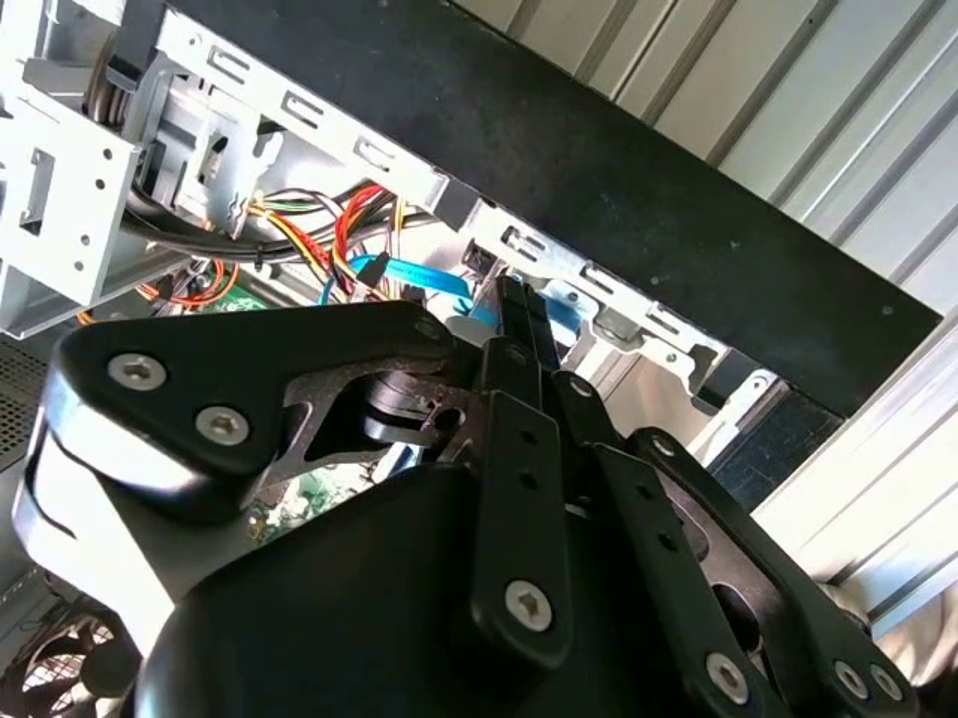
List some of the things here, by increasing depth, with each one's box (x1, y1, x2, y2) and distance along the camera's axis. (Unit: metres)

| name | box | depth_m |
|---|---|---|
| black metal panel | [169, 0, 940, 416] | 0.145 |
| black metal panel | [711, 390, 843, 512] | 0.167 |
| black cable | [126, 184, 232, 245] | 0.233 |
| red and yellow wire | [248, 205, 344, 302] | 0.270 |
| black cable | [121, 212, 298, 263] | 0.291 |
| red and yellow wire | [138, 260, 240, 310] | 0.335 |
| green circuit board | [202, 287, 269, 314] | 0.352 |
| black cooling fan | [0, 604, 141, 718] | 0.352 |

